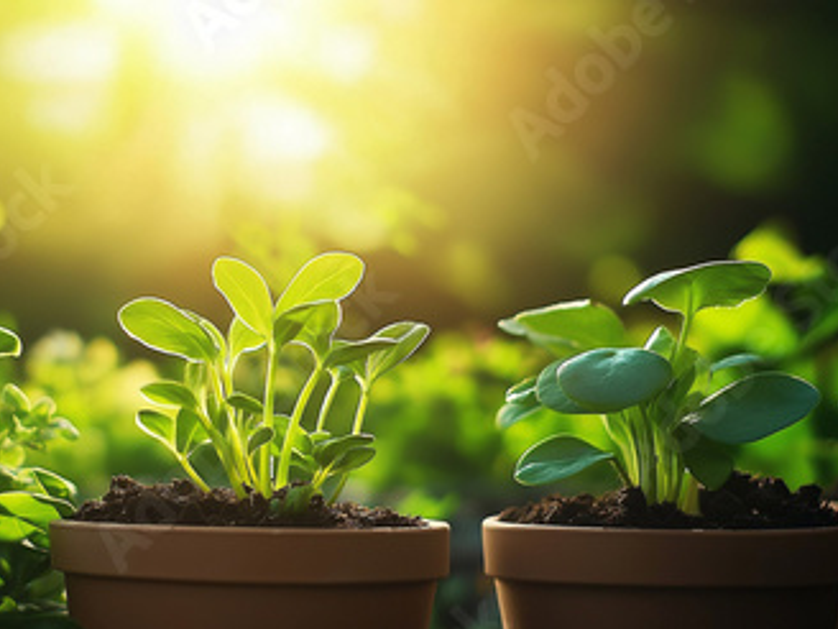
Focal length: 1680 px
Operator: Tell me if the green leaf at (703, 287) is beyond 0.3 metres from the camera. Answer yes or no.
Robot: yes
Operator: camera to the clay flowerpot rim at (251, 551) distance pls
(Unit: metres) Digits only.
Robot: 0.576
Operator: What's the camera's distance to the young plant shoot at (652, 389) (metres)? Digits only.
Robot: 0.570
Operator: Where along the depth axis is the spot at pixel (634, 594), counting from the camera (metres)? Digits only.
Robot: 0.601
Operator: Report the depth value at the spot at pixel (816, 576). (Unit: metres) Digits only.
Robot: 0.600
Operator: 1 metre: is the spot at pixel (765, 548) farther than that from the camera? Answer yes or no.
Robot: no
